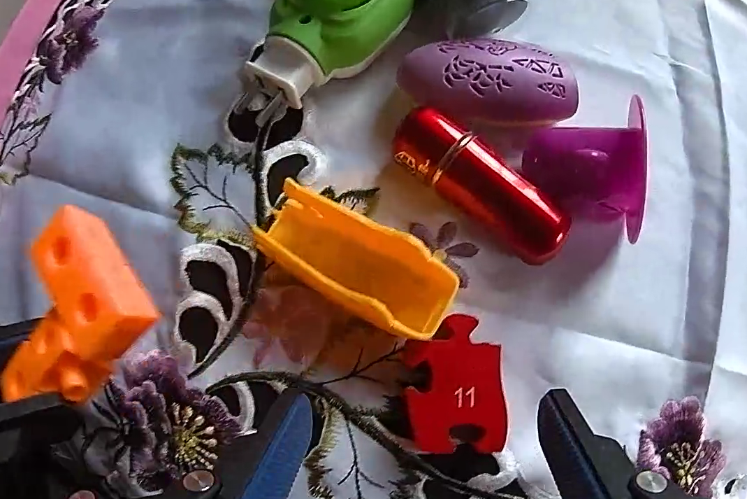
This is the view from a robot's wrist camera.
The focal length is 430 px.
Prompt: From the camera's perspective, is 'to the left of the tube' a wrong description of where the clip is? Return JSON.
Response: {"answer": "no"}

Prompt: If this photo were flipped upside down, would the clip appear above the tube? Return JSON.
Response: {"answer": "yes"}

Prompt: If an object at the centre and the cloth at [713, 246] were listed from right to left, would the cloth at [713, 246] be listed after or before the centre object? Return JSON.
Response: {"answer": "before"}

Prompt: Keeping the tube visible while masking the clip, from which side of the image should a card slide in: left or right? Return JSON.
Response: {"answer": "left"}

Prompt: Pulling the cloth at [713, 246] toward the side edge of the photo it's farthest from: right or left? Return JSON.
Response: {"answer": "left"}

